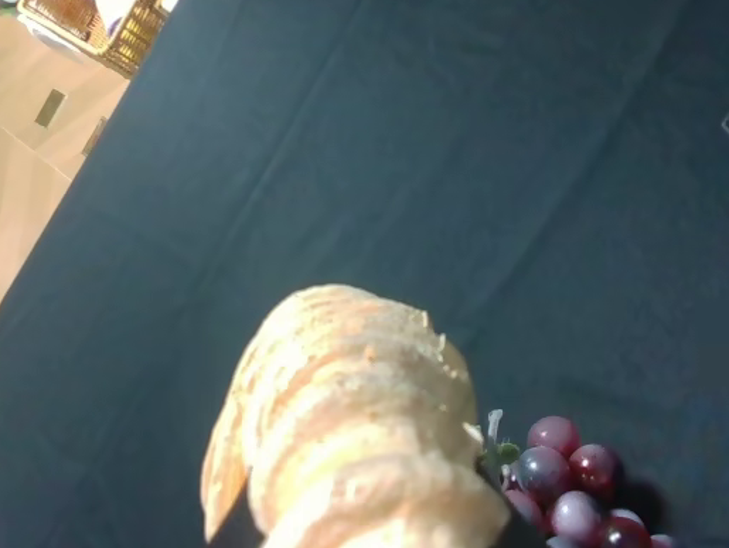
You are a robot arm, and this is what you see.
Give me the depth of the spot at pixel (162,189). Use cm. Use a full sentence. The range from the camera to the spot at pixel (162,189) is 58.5 cm.
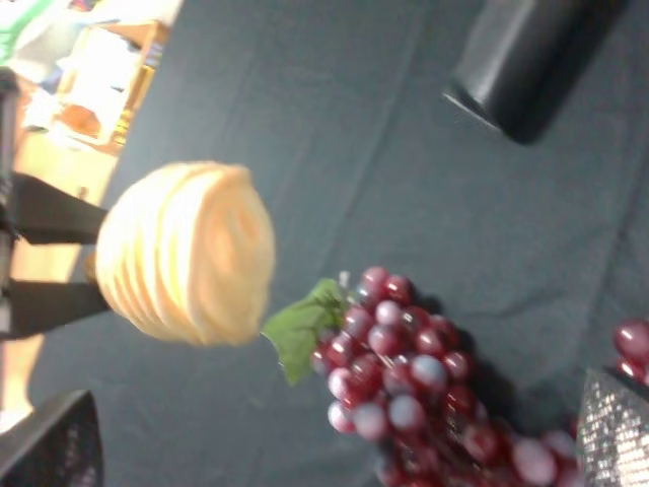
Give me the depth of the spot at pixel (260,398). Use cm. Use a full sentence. The range from the camera to the spot at pixel (260,398) is 45.4 cm.
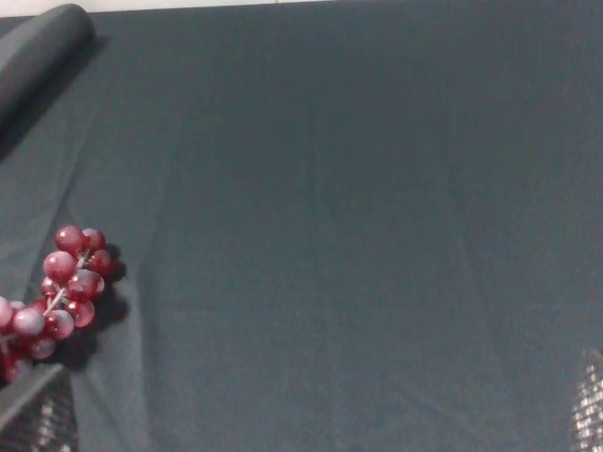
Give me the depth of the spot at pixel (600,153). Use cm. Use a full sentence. The range from the camera to the spot at pixel (600,153) is 48.9 cm.
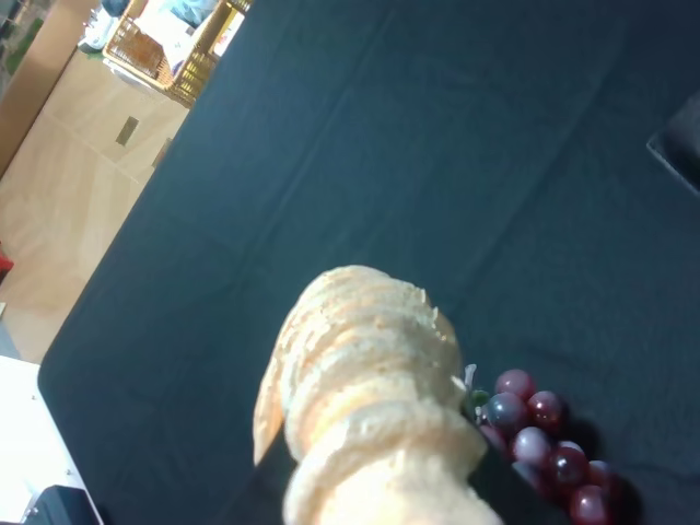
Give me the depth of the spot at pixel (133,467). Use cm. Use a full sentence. The range from the camera to the spot at pixel (133,467) is 50.7 cm.
